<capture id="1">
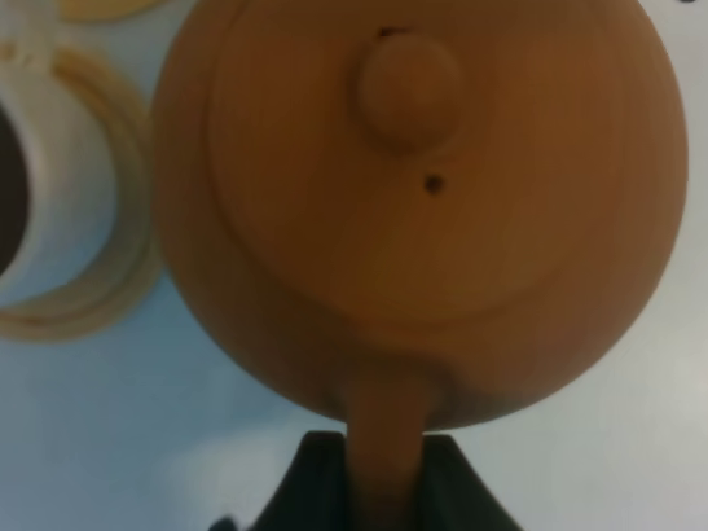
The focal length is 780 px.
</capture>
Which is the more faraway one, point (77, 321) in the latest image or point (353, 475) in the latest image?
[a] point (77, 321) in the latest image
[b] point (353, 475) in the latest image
a
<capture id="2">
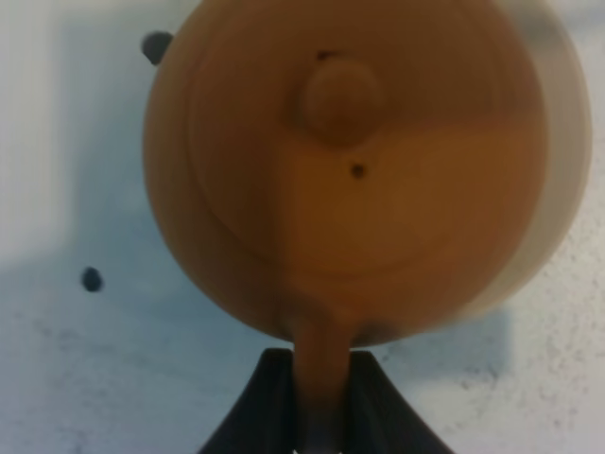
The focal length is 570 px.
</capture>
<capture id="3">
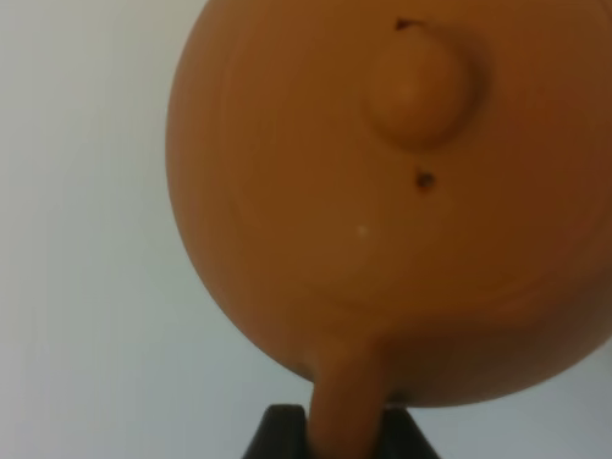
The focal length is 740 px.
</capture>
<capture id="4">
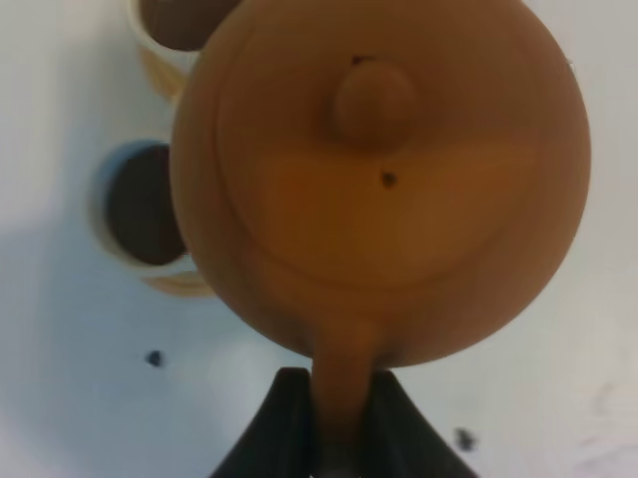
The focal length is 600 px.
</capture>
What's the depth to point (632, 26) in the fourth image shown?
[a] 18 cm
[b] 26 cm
b
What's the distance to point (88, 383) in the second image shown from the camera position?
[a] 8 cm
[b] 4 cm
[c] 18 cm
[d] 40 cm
c
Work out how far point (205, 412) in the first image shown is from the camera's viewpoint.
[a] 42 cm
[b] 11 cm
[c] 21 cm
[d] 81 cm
c
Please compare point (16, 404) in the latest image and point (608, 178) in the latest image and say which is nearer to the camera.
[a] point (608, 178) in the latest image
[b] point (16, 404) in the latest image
a
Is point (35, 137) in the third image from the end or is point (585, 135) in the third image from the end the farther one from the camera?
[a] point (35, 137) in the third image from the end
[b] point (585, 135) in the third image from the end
a
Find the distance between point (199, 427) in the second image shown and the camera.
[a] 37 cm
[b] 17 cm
b
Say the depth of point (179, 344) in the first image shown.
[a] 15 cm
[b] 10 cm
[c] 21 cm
c
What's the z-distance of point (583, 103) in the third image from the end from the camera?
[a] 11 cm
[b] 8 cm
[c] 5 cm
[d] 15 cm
d
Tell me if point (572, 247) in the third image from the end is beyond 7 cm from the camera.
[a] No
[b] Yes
b
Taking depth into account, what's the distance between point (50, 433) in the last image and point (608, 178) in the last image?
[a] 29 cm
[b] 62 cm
a
